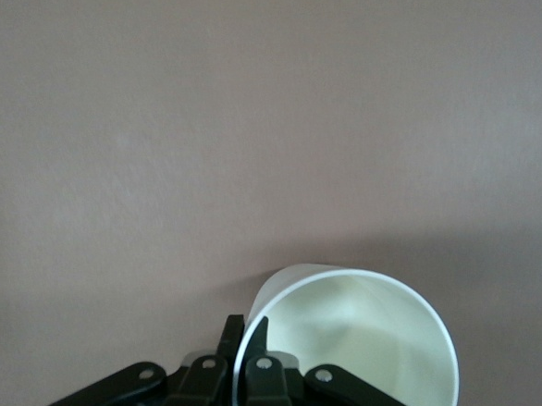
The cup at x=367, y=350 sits 19 cm from the camera.
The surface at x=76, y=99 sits 21 cm from the camera.
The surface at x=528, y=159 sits 21 cm from the camera.
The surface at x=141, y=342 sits 20 cm from the camera.
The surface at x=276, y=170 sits 21 cm from the camera.
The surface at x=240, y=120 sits 21 cm from the camera.
